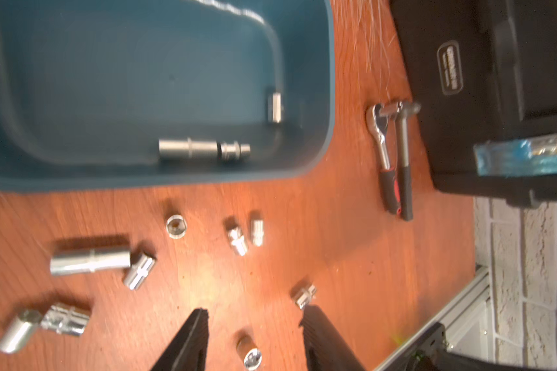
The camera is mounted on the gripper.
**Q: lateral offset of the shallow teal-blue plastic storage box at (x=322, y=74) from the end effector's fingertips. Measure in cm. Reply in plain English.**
The off-center distance of the shallow teal-blue plastic storage box at (x=322, y=74) from the gripper centerline is 5.5 centimetres right.

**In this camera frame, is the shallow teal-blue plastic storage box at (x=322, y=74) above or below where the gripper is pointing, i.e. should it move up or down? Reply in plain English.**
Pointing the TCP at the shallow teal-blue plastic storage box at (x=322, y=74) means moving it in the image up.

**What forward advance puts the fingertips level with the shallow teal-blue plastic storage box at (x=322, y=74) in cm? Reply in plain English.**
Moving straight along its axis, the tool tip reaches the level of the shallow teal-blue plastic storage box at (x=322, y=74) after 14.7 centimetres.

